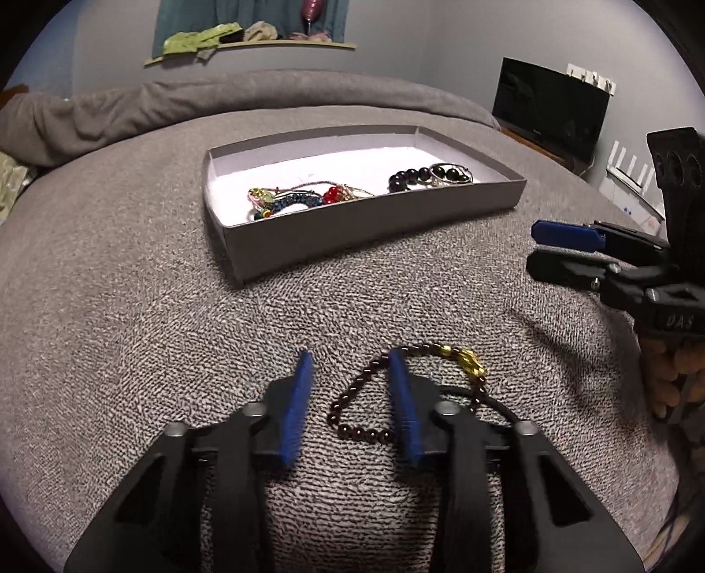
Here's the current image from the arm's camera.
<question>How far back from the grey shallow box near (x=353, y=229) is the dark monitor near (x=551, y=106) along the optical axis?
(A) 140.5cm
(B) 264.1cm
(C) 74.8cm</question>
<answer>C</answer>
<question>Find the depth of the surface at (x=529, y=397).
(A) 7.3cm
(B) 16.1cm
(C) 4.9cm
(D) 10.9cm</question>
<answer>D</answer>
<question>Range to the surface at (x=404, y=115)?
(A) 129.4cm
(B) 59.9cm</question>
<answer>B</answer>
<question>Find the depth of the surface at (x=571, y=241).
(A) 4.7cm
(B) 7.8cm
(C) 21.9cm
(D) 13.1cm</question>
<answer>D</answer>
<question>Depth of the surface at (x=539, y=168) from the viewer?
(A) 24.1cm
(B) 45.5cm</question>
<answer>B</answer>
